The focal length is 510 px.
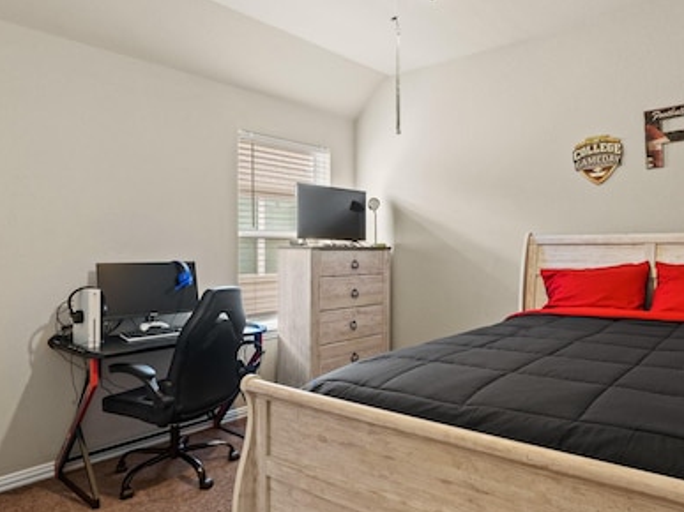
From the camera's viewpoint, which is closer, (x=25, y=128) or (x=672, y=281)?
(x=672, y=281)

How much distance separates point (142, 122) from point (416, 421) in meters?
2.83

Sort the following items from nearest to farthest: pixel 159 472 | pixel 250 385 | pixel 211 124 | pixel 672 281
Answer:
1. pixel 250 385
2. pixel 672 281
3. pixel 159 472
4. pixel 211 124

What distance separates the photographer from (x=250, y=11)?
328 centimetres

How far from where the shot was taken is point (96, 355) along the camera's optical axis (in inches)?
104

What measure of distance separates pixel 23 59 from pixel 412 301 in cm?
278

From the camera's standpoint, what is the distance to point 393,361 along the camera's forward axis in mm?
1626

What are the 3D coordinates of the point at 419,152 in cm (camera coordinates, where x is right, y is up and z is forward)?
(63, 82, 403)

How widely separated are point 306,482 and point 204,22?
2806 millimetres

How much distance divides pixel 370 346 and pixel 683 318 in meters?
2.24

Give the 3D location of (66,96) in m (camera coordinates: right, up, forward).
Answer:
(-1.45, 0.86, 3.09)

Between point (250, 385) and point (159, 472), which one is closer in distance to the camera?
point (250, 385)

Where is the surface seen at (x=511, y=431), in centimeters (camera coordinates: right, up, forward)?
(37, -38, 107)

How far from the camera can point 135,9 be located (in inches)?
120

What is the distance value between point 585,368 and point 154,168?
2.82m

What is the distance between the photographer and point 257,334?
3274mm

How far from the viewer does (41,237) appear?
299 centimetres

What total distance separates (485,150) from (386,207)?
1011 mm

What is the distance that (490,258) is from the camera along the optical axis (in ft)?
11.7

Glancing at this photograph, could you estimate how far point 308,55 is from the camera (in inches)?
148

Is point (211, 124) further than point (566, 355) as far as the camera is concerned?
Yes

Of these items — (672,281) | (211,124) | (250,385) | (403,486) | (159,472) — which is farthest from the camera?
(211,124)

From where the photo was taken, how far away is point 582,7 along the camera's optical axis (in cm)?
291
